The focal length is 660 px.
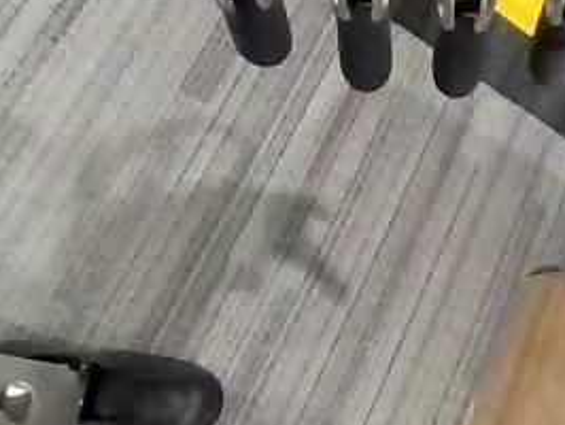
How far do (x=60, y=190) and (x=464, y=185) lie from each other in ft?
1.267

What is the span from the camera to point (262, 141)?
2.207 ft

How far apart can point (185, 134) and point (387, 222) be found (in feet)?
0.689

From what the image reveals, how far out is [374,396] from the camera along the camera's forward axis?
637 millimetres

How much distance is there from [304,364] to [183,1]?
36.9 cm

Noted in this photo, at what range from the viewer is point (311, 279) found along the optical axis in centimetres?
64.8

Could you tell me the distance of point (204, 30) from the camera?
0.688 meters

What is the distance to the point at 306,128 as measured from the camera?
681 millimetres

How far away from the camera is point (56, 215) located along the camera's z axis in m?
0.630

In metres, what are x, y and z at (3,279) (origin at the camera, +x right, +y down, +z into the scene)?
(-0.227, 0.058, 0.615)

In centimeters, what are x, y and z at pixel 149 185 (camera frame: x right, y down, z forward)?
(-11.7, -2.3, 64.7)

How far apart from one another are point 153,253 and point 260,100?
0.593 feet

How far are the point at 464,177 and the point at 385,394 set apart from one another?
0.804 ft

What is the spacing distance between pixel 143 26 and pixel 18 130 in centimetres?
14.7

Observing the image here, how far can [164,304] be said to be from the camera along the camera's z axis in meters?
0.623

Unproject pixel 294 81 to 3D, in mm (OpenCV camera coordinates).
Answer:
(14, -131, 690)

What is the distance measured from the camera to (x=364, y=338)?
0.643m

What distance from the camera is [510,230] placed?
2.271ft
